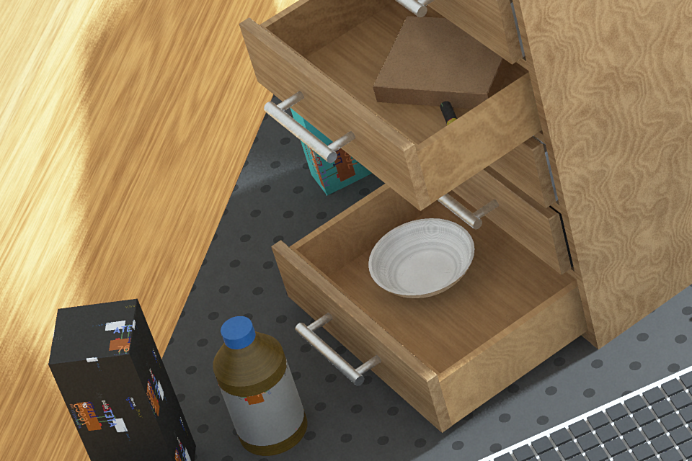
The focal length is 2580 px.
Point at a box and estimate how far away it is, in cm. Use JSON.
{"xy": [439, 66], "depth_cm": 235.0}
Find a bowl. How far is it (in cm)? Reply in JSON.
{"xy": [422, 258], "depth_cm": 258.1}
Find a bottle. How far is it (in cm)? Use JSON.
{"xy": [259, 389], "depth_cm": 239.7}
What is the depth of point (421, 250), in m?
2.587
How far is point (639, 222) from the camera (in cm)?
240.5
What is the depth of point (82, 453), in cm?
291.2
